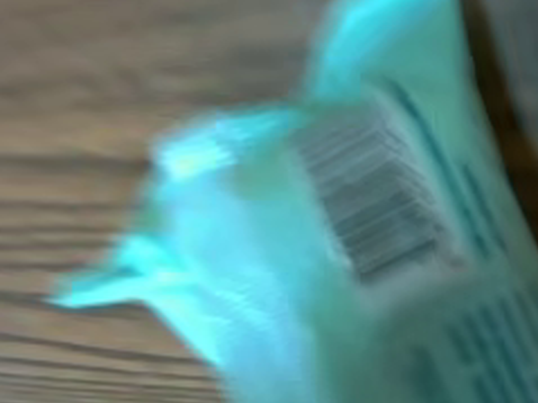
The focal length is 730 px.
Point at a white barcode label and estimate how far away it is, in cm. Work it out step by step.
Position in the image: (363, 167)
Opposite edges: (339, 113), (409, 271)
Apparent span = √((409 - 339)² + (271 - 113)²) = 173 px
True span ≈ 2.8 cm
Depth = focal length × true span / apparent span = 730 × 2.8 / 173 = 11.8 cm
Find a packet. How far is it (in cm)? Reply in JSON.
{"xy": [327, 253], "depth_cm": 12.0}
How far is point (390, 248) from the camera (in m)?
0.12
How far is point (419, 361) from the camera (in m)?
0.12
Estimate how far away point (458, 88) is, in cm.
11.6
